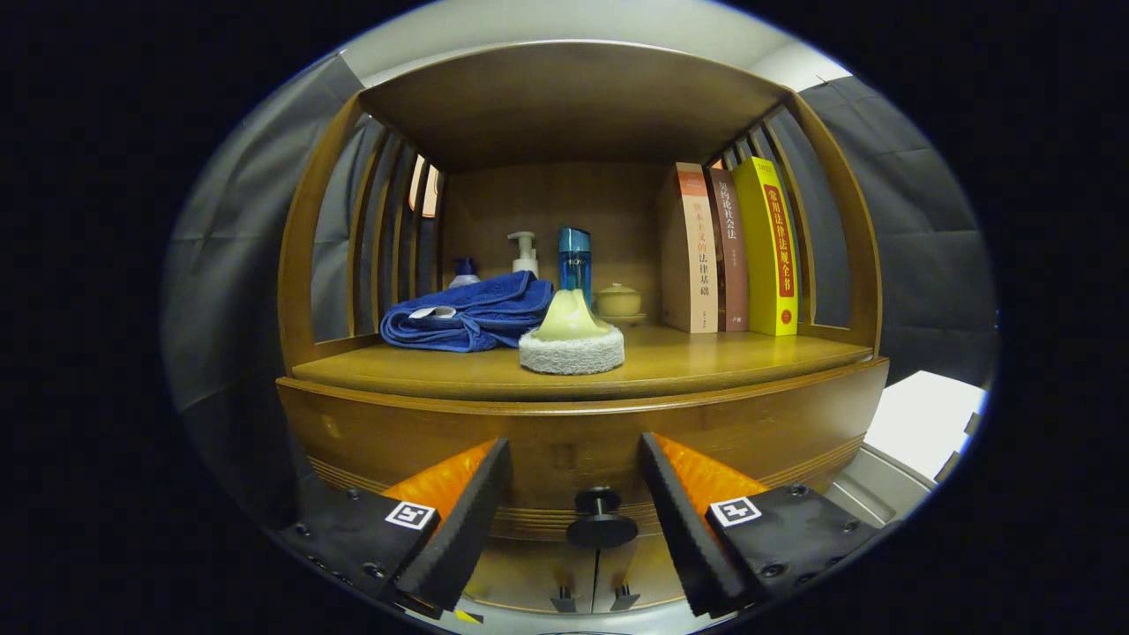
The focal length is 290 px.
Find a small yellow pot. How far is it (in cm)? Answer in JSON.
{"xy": [617, 298], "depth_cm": 44.8}
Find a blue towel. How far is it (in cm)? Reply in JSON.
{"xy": [499, 305], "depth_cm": 29.5}
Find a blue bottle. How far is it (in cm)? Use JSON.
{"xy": [574, 243], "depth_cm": 45.3}
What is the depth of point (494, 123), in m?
0.334
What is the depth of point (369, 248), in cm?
29.9
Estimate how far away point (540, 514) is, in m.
0.149
